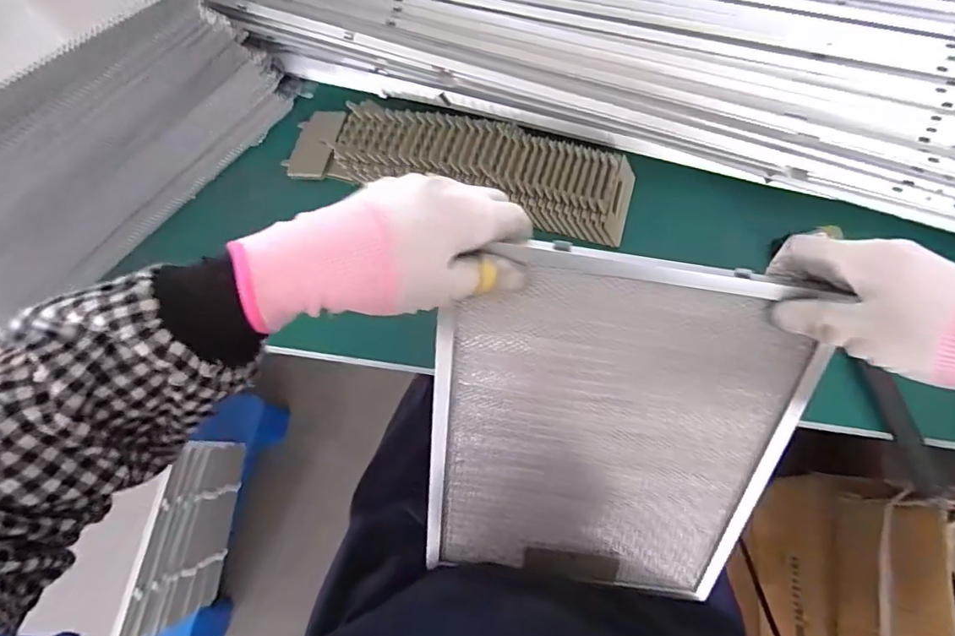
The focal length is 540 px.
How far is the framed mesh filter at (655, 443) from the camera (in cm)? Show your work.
Edge pixels: (435, 355), (833, 355)
Physical size ≈ 30.4 cm
Size in the image = 833 - 435 = 398 px
Depth = focal length · physical size / size in the image = 540 · 30.4 / 398 = 41.2 cm
